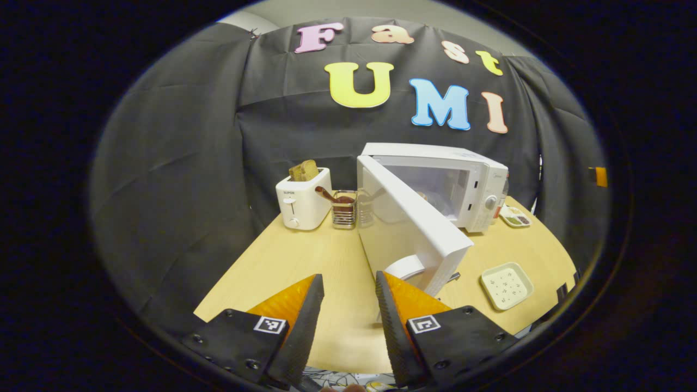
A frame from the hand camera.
| depth reading for pixel (238,186) | 80.4 centimeters |
| the wooden table at pixel (283,261) depth from viewpoint | 43.3 centimeters |
| depth reading for the white toaster at pixel (302,198) | 50.7 centimeters |
| the white toaster at pixel (302,198) to pixel (238,186) straight line | 54.9 centimeters |
| est. distance the wooden table at pixel (283,261) to pixel (348,213) | 26.1 centimeters |
